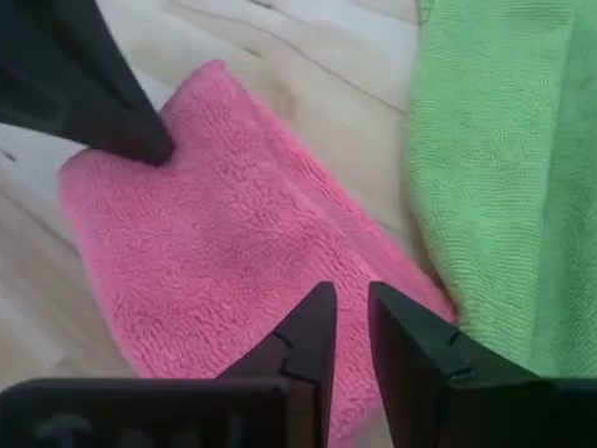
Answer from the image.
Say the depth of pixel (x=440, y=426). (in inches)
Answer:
2.3 inches
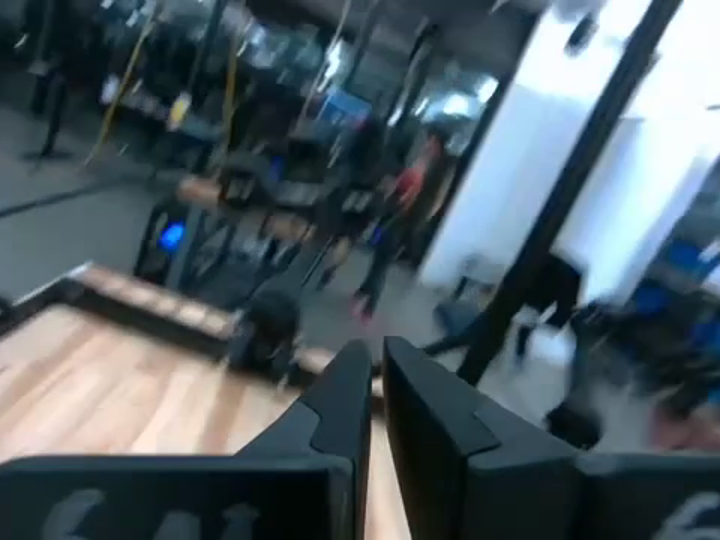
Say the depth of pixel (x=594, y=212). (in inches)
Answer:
159.1 inches
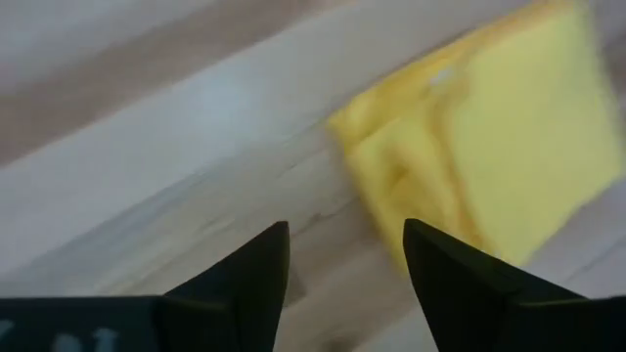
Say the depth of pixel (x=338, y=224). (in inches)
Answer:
7.0 inches
